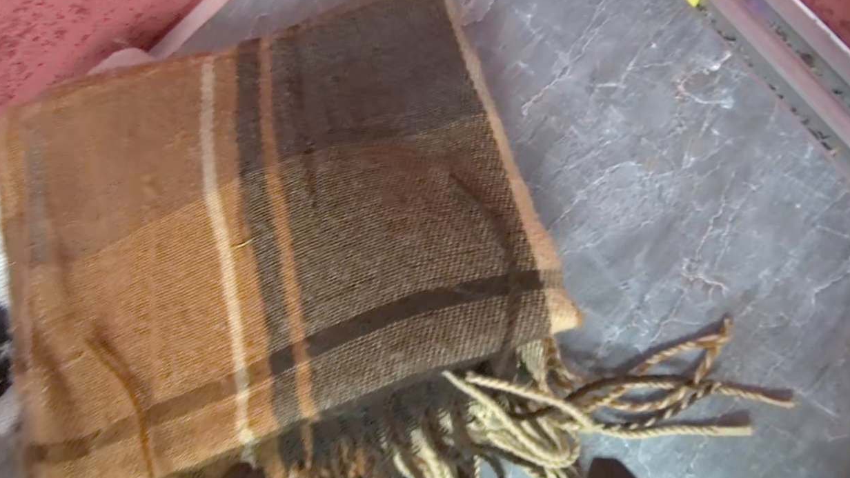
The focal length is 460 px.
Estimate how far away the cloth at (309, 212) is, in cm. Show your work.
Physical size ≈ 26.5 cm
Opposite edges: (13, 323), (504, 140)
Apparent size = √((504 - 13)² + (323 - 140)²) = 524 px
Depth = focal length · physical size / apparent size = 460 · 26.5 / 524 = 23.3 cm
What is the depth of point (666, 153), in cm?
24.5
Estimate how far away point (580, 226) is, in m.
0.25
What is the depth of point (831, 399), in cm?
21.4
